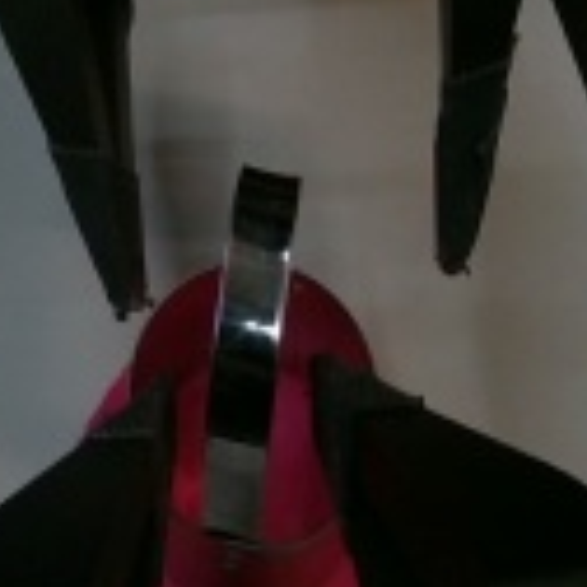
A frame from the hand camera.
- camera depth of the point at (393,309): 24 cm.
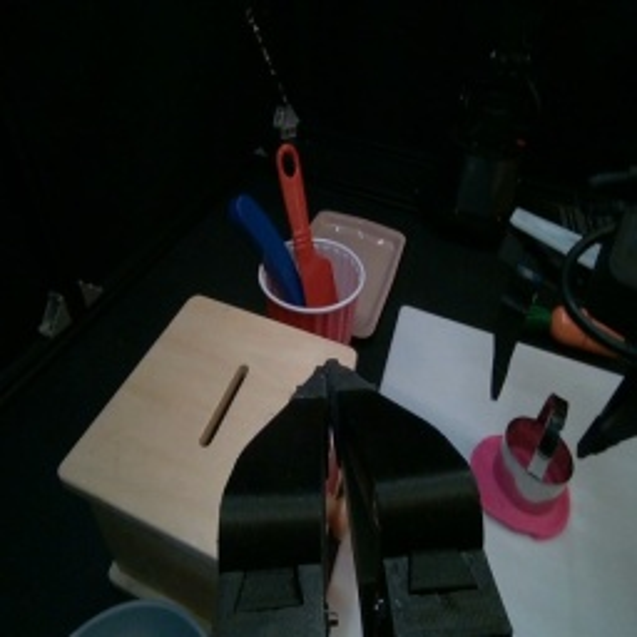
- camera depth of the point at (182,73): 59 cm.
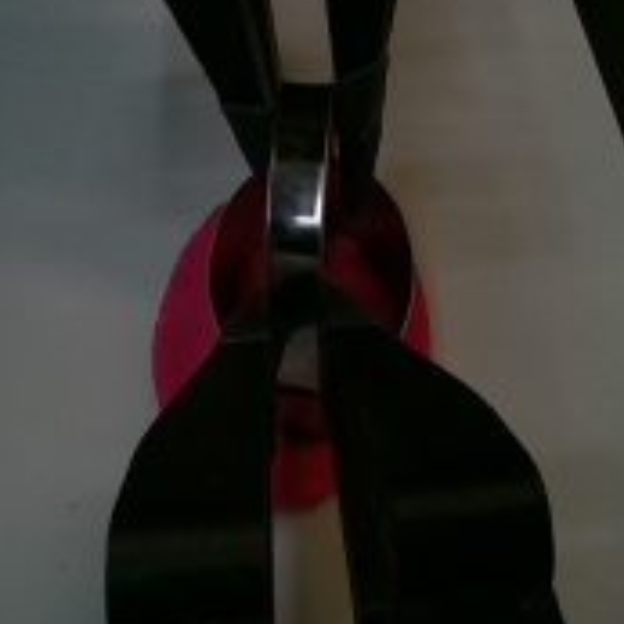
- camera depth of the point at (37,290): 17 cm.
